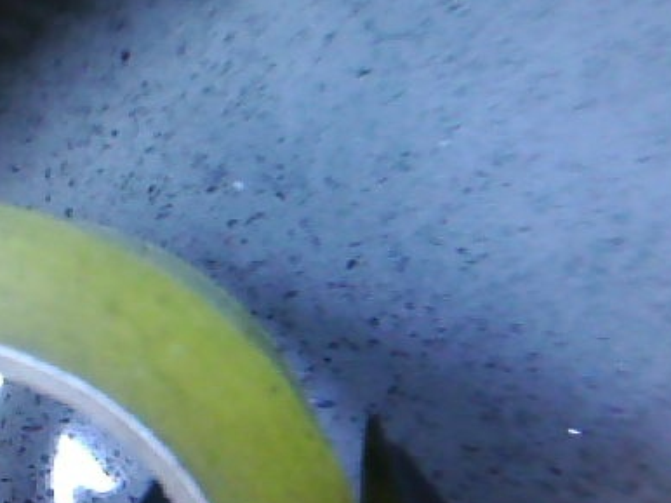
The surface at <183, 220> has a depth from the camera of 222 millimetres.
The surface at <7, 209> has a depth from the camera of 88 millimetres.
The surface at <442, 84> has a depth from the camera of 237 millimetres.
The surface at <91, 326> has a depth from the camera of 84 millimetres.
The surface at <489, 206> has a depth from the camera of 232 millimetres.
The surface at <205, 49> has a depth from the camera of 231 millimetres.
